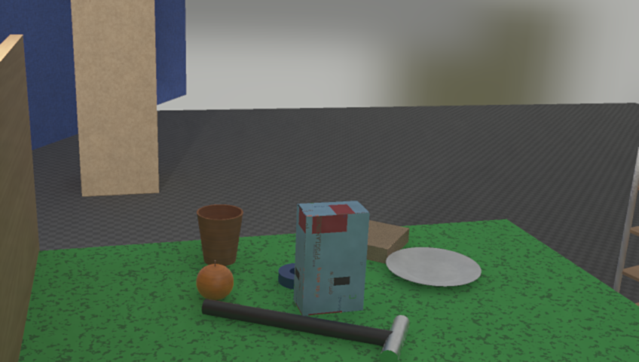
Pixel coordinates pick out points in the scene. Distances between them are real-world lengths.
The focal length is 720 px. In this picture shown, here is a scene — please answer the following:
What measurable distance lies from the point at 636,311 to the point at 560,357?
0.243 m

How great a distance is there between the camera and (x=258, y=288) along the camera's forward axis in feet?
4.079

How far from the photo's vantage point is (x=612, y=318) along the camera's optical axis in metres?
1.193

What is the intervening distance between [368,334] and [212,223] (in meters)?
0.376

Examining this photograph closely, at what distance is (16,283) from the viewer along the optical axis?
39.99 inches

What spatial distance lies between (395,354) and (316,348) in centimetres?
12.1

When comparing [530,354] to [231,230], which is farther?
[231,230]

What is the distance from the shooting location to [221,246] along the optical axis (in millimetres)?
1306

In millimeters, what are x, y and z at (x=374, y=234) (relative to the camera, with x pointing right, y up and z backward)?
(110, -106, -1429)

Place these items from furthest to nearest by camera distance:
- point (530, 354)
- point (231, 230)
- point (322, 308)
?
point (231, 230), point (322, 308), point (530, 354)

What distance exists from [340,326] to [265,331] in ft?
0.384

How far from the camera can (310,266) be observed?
1.130 m

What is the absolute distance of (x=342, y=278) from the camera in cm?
115.3

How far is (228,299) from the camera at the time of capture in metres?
1.197

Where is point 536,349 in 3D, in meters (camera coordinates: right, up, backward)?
(0.328, -0.255, -1.085)

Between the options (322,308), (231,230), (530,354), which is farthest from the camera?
(231,230)

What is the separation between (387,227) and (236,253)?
321mm

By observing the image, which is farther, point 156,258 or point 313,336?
point 156,258

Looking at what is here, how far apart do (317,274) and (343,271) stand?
4.3 cm

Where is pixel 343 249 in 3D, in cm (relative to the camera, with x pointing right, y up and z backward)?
(3.8, -10.8, -113.7)

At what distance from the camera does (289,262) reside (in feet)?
4.452

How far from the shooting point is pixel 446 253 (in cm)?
139.9

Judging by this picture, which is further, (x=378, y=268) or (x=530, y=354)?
(x=378, y=268)
